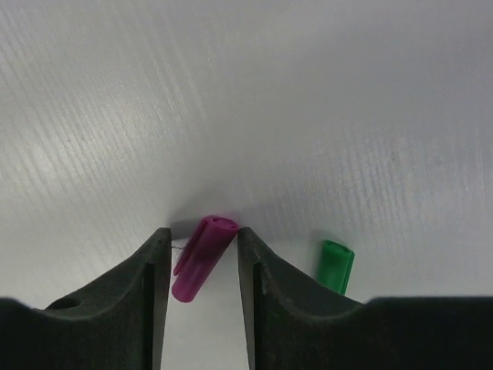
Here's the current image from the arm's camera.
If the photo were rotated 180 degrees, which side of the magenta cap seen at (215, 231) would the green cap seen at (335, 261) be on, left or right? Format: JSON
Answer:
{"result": "left"}
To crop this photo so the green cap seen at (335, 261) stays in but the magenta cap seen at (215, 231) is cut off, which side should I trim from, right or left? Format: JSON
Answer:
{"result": "left"}
